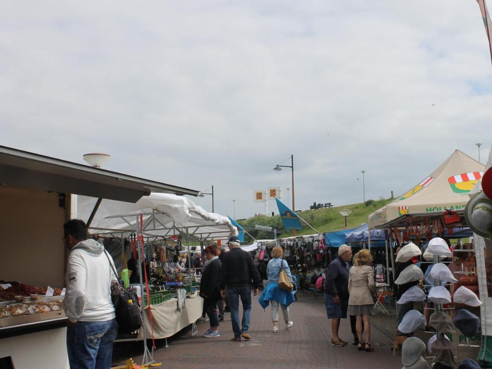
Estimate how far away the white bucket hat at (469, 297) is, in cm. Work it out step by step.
Endpoints: (452, 296), (481, 303)
Physical size ≈ 39.3 cm
Size in the image = √((481 − 452)² + (303 − 296)²) = 30 px
Focal length ≈ 510 px
Depth = focal length × physical size / size in the image = 510 × 39.3 / 30 = 668.1 cm
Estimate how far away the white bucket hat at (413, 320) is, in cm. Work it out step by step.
Endpoints: (398, 325), (425, 325)
Physical size ≈ 32.8 cm
Size in the image = 425 − 398 = 27 px
Depth = focal length × physical size / size in the image = 510 × 32.8 / 27 = 619.6 cm
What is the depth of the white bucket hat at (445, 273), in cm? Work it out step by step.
Endpoints: (430, 269), (457, 280)
Physical size ≈ 38.8 cm
Size in the image = √((457 − 430)² + (280 − 269)²) = 29 px
Depth = focal length × physical size / size in the image = 510 × 38.8 / 29 = 682.3 cm
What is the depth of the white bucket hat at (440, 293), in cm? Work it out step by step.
Endpoints: (427, 295), (450, 295)
Physical size ≈ 29.4 cm
Size in the image = 450 − 427 = 23 px
Depth = focal length × physical size / size in the image = 510 × 29.4 / 23 = 651.9 cm
